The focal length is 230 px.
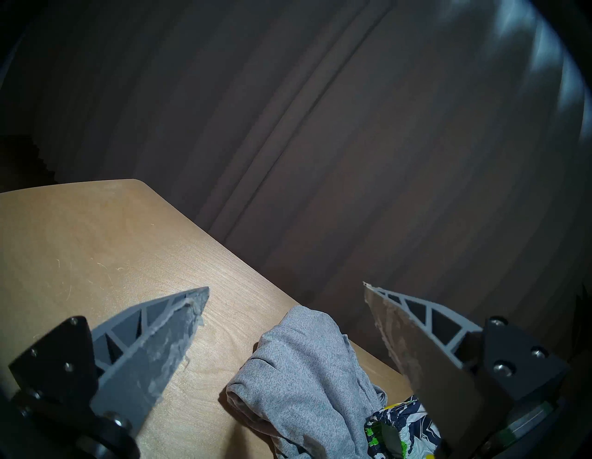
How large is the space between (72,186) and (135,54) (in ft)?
3.366

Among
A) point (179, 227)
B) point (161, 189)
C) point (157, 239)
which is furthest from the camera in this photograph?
point (161, 189)

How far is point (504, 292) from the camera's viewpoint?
0.812 metres

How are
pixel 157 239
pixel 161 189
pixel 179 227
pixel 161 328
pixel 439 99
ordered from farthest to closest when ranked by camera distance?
pixel 161 189
pixel 439 99
pixel 179 227
pixel 157 239
pixel 161 328

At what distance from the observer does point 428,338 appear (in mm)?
66

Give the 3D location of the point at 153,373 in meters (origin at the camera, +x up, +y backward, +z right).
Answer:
(-0.048, -0.065, -0.045)

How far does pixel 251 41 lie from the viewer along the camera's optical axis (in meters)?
0.788

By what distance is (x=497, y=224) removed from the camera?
78.0 cm

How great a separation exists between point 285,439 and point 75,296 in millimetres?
232

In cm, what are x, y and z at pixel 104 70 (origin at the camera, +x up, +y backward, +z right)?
(79.4, -88.2, -94.3)

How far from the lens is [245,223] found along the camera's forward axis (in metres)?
0.955

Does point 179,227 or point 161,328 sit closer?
point 161,328

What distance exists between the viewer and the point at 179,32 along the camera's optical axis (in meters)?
0.807

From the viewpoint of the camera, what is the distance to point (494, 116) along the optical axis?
2.362ft

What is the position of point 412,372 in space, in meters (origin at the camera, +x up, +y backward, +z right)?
(-0.051, -0.072, 0.043)

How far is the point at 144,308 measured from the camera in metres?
0.074

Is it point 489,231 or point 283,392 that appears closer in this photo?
point 283,392

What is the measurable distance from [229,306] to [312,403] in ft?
0.538

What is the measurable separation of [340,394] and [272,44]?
1.056 meters

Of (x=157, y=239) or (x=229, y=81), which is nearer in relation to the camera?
(x=157, y=239)

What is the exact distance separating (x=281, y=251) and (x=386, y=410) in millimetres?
767

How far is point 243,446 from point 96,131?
4.598 feet

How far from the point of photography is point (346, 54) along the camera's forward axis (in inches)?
29.97
